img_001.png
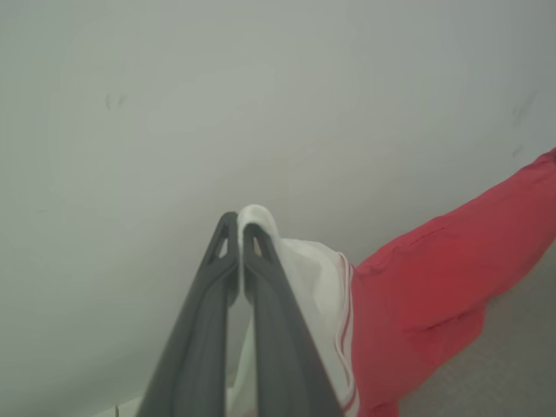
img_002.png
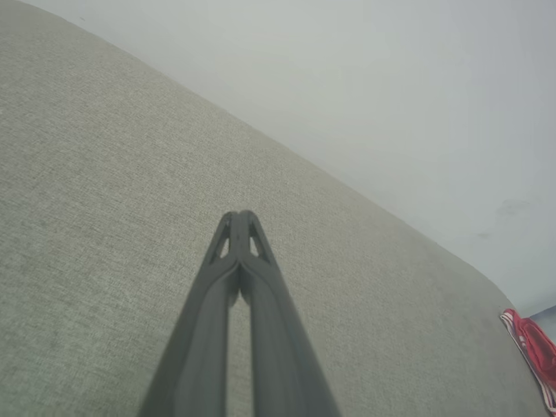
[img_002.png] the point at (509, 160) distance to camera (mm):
697
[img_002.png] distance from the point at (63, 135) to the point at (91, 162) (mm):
34
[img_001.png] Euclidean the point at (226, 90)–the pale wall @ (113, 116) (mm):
121
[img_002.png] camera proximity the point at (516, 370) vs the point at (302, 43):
point at (516, 370)
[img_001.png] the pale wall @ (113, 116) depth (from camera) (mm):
270
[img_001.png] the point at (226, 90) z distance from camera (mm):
304
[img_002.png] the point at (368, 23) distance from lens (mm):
526
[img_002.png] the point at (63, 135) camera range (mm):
210
